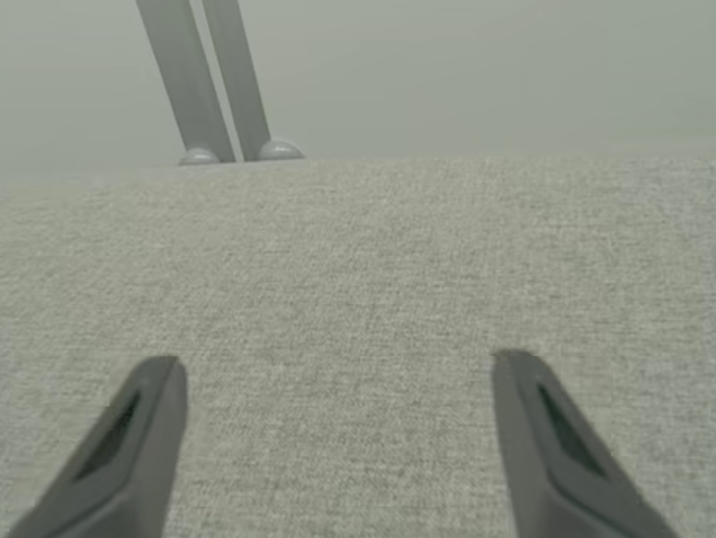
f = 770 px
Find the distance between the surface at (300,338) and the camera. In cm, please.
21 centimetres
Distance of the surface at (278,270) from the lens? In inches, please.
10 inches
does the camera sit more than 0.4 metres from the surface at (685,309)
no
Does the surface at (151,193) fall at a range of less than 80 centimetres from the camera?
yes
